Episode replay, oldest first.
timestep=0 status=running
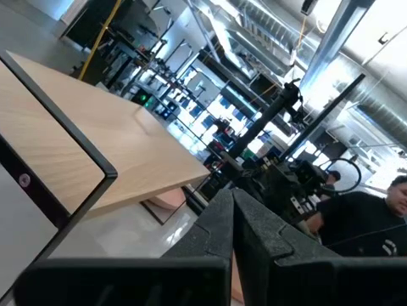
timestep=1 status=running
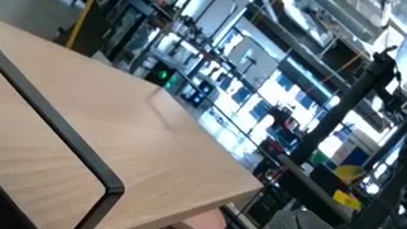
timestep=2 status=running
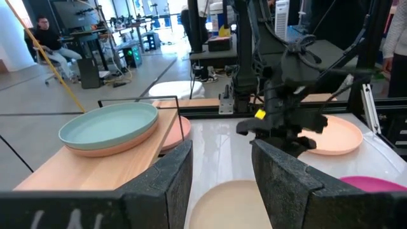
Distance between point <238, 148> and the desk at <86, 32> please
382.3 cm.
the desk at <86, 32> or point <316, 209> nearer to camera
Point <316, 209>.
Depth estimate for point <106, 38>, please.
373.4 cm.
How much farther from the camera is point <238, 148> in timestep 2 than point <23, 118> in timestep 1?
34.7 cm.
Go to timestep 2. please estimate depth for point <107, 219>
3.6 cm.
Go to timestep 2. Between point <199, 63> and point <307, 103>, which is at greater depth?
Point <199, 63>.
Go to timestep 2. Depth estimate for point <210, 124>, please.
70.0 cm.
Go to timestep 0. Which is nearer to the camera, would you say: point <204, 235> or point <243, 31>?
Point <204, 235>.
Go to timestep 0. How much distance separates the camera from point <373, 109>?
342.8 cm.
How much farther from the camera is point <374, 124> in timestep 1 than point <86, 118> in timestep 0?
96.6 cm.
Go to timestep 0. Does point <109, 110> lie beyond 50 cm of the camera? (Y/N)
N.
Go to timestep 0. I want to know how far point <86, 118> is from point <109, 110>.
8.5 cm.
